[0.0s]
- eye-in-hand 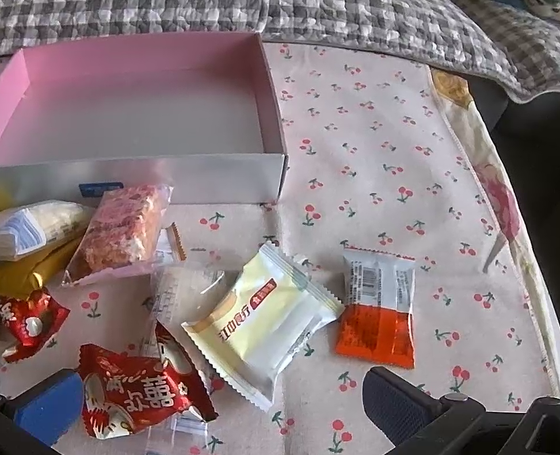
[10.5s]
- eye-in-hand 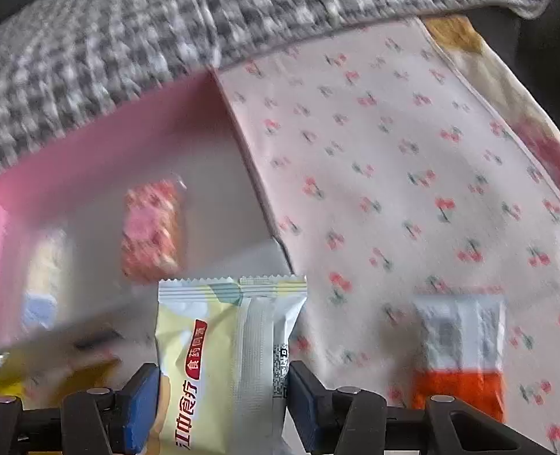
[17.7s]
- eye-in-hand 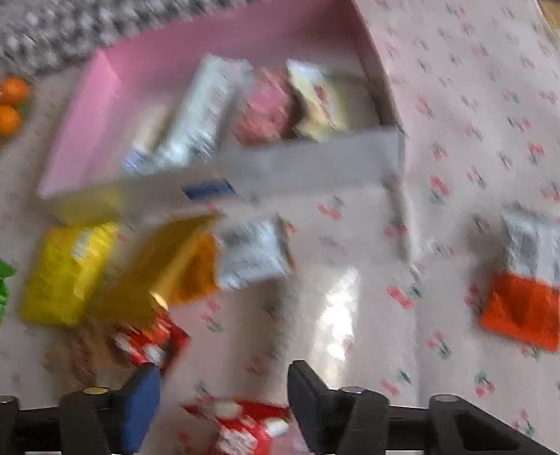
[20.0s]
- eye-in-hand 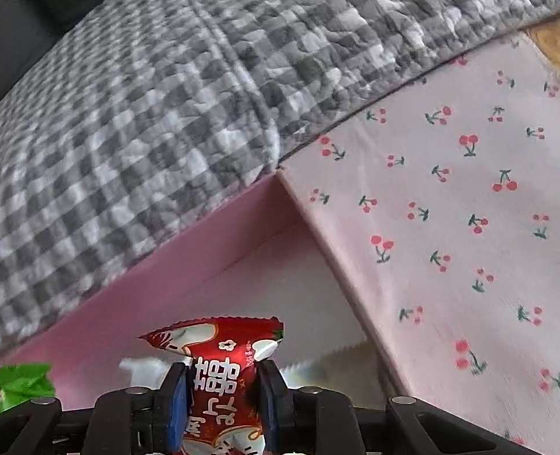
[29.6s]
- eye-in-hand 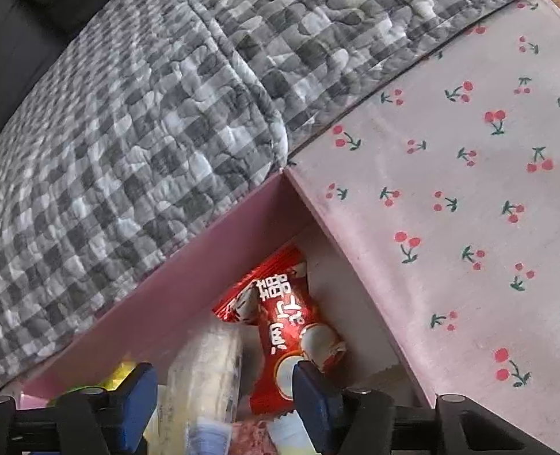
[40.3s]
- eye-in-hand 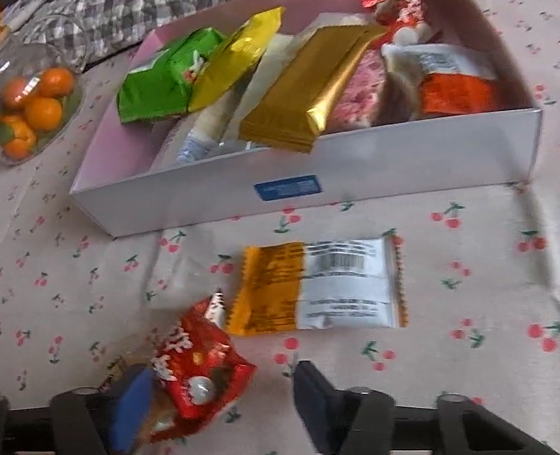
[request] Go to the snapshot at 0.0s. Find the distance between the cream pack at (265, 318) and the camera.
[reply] 22.5 cm
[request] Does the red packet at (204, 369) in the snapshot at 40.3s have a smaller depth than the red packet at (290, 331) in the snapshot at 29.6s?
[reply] yes
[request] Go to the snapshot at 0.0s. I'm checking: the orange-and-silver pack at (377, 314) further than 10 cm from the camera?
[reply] yes
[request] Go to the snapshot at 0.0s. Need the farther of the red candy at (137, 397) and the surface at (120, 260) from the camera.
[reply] the surface at (120, 260)
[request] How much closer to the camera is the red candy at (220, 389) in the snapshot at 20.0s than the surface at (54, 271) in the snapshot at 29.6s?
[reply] 16.9 cm
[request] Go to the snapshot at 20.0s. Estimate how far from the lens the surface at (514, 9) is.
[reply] 23.8 cm
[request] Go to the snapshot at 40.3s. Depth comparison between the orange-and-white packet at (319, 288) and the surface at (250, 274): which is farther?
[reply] the surface at (250, 274)
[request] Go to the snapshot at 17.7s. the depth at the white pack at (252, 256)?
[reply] 23.8 cm
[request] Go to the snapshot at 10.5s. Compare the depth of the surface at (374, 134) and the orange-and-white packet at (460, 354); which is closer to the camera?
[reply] the orange-and-white packet at (460, 354)
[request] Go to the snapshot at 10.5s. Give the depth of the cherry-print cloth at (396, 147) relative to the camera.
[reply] 29.2 cm
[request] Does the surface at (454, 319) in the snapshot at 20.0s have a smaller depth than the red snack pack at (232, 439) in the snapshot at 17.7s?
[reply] no
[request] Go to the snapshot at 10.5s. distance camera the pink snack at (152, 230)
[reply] 26.1 cm
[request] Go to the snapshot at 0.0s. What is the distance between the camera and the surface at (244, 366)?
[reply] 20.5 cm
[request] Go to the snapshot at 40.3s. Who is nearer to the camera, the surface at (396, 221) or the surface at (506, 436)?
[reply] the surface at (506, 436)
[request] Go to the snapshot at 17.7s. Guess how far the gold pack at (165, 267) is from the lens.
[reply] 22.7 cm
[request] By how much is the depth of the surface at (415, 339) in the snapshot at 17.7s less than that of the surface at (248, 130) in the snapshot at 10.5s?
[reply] 12.8 cm
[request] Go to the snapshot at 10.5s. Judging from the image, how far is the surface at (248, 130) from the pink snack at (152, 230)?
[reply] 12.5 cm
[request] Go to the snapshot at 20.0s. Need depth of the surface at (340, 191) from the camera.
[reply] 26.0 cm
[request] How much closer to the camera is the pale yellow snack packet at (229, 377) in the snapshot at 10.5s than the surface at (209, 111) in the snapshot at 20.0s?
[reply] 15.1 cm
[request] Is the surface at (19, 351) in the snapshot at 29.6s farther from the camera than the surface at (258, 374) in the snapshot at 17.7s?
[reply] yes
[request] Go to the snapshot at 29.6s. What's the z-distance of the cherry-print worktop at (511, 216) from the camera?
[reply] 17.8 cm
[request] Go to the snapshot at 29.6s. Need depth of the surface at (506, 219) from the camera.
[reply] 17.9 cm
